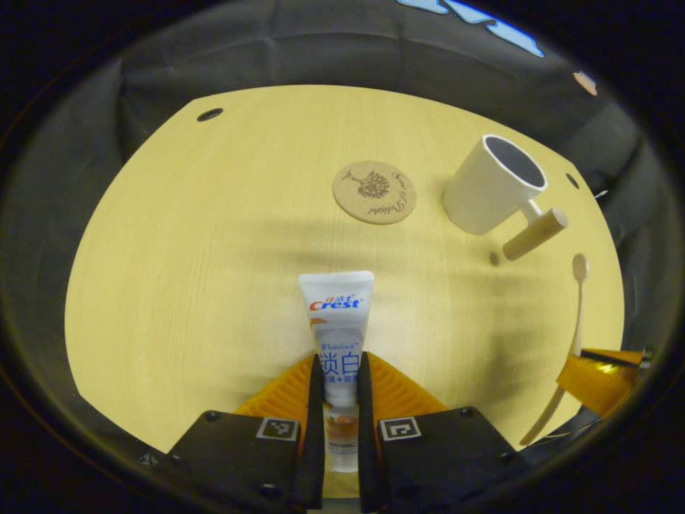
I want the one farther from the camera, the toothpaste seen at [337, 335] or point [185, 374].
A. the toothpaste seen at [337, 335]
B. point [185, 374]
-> B
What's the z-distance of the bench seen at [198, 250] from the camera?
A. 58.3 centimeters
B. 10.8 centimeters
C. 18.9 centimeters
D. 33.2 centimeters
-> C
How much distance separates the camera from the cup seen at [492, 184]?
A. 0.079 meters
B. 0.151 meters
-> B
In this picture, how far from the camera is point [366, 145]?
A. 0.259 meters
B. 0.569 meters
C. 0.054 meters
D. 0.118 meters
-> A
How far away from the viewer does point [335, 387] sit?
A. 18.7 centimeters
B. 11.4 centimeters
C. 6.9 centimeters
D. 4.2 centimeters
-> B
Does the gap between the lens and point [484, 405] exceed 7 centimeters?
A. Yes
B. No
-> A
